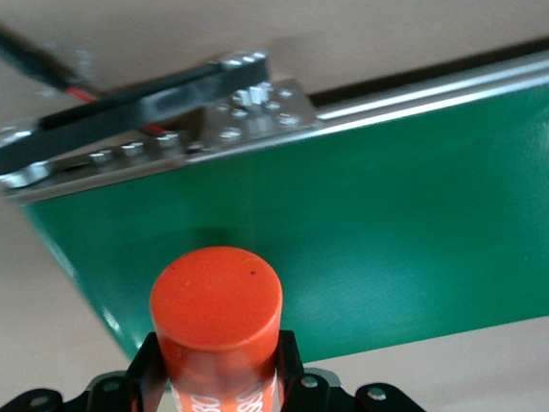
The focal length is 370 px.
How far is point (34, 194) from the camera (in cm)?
15.3
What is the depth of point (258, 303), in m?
0.12
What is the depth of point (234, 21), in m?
0.18
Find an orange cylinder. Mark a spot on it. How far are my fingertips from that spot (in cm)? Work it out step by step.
Where the fingertips would meet: at (221, 351), depth ≈ 16.4 cm
Orange cylinder: at (217, 297), depth ≈ 12.7 cm
Ahead = object depth - fingertip depth = 12.7 - 16.4 = -3.7 cm
Right of the fingertips ≈ 0.1 cm
Down from the fingertips ≈ -3.3 cm
Total distance = sqrt(ahead^2 + right^2 + down^2) = sqrt((-3.7)^2 + 0.1^2 + (-3.3)^2) = 5.0 cm
